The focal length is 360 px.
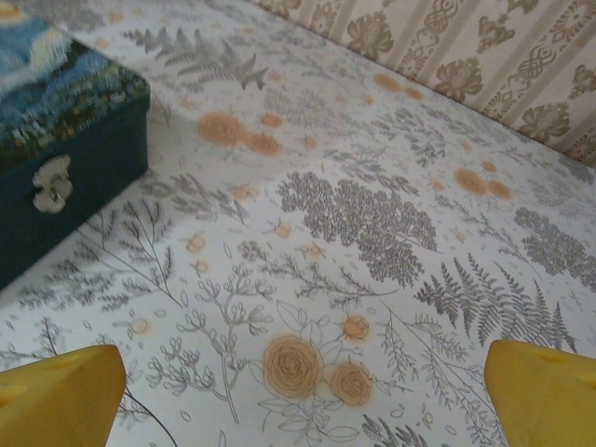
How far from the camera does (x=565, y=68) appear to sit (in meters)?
0.471

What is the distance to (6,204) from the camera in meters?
0.174

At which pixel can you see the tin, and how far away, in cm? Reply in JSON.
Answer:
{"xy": [55, 120], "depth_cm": 19.3}

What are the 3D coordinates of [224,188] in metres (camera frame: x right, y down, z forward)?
(-0.062, -0.029, 0.300)

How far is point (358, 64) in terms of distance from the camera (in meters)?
0.502

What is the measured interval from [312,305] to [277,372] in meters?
0.054

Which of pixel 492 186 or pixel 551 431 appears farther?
pixel 492 186

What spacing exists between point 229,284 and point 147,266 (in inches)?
2.18

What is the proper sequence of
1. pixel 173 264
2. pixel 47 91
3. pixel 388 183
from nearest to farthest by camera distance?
pixel 47 91
pixel 173 264
pixel 388 183

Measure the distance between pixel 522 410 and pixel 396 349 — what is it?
19.0 cm

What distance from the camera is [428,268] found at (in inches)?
12.55

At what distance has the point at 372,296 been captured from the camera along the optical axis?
0.282 meters

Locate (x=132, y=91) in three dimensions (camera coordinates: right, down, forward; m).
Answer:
(-0.105, -0.082, 0.225)

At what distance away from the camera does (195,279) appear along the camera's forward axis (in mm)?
246

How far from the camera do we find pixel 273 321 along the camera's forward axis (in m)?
0.246

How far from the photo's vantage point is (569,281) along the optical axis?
36.8cm

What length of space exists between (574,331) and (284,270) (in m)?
0.275

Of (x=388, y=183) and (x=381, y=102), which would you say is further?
(x=381, y=102)
